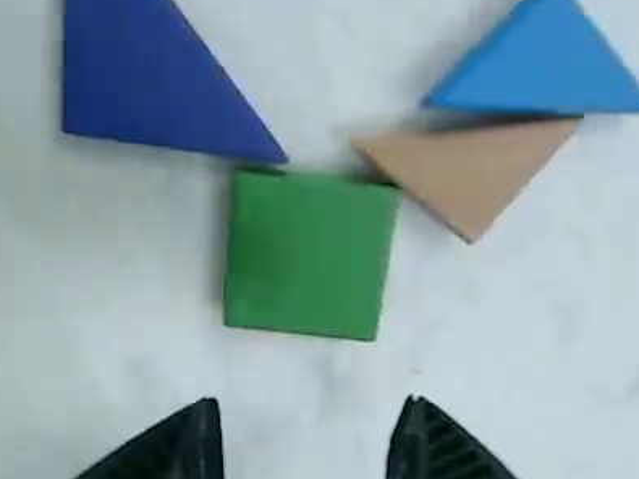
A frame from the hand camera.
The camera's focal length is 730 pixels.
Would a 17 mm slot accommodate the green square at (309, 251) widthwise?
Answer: No
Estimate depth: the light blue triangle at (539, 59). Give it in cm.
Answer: 14.1 cm
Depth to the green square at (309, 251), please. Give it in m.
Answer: 0.158 m
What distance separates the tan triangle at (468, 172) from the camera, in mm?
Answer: 150 mm
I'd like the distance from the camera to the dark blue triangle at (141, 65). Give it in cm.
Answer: 14.5 cm
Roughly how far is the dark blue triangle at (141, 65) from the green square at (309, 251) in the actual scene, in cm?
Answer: 5.1 cm
